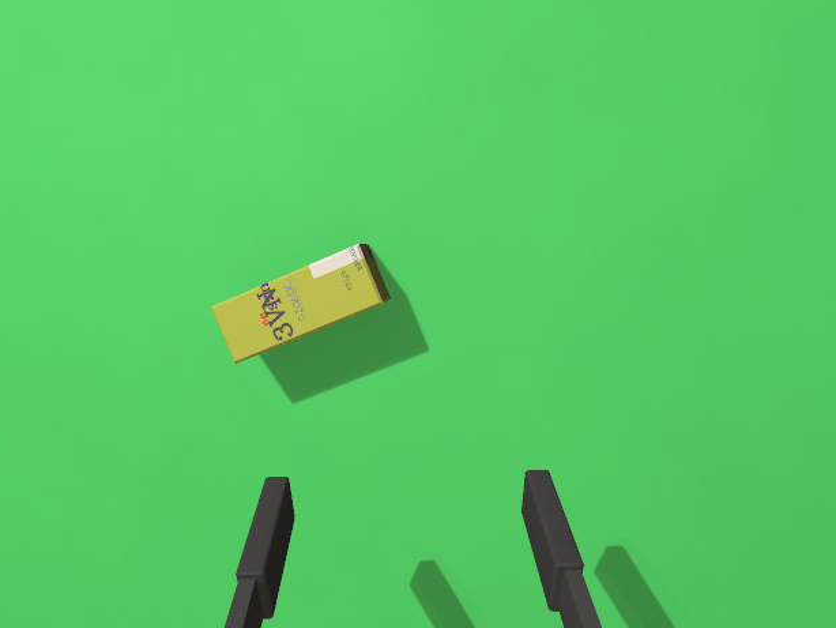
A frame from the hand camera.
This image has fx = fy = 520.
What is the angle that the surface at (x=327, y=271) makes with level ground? 0°
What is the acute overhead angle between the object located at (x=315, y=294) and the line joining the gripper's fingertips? 21°
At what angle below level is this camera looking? 82°
